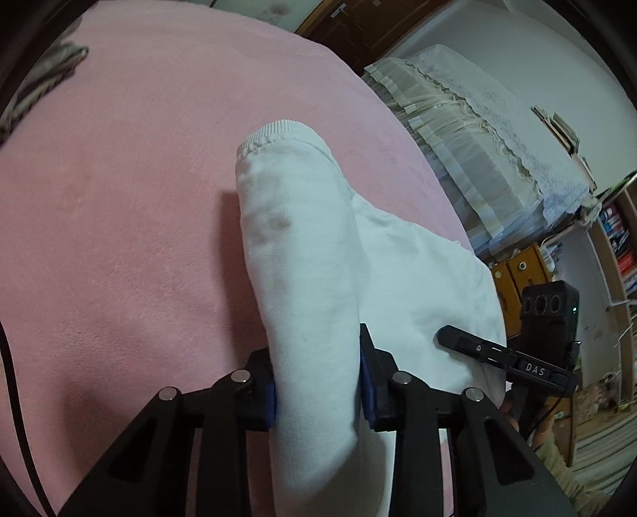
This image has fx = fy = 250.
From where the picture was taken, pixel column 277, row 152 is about 11.0 centimetres away.
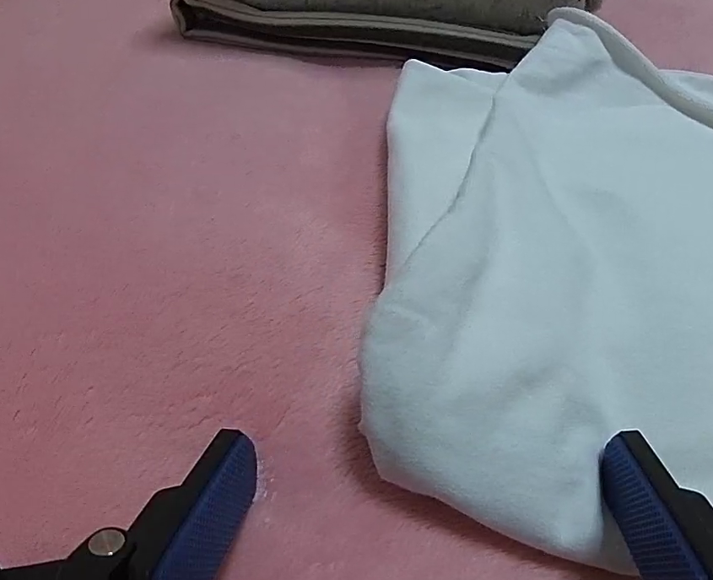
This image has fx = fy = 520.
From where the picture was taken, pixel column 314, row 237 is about 16.6 centimetres away.
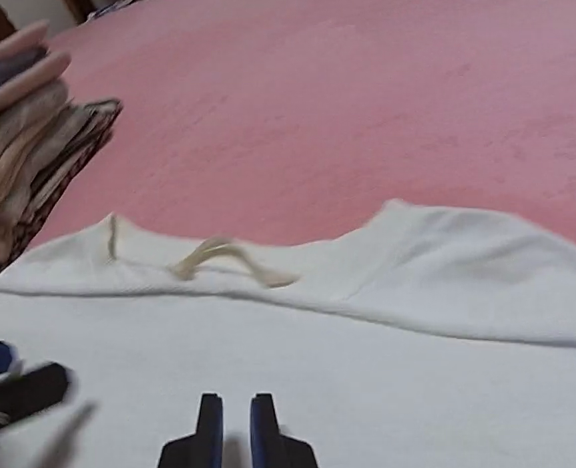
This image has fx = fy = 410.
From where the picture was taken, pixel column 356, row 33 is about 40.3 centimetres away.
